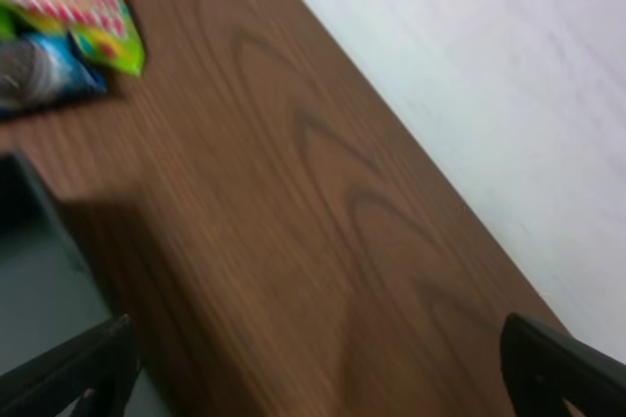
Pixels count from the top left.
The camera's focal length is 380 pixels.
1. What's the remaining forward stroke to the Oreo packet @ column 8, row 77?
roughly 20.1cm
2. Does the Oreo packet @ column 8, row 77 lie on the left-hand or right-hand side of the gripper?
left
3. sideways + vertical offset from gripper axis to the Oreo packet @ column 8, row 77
left 21.4cm, then up 4.6cm
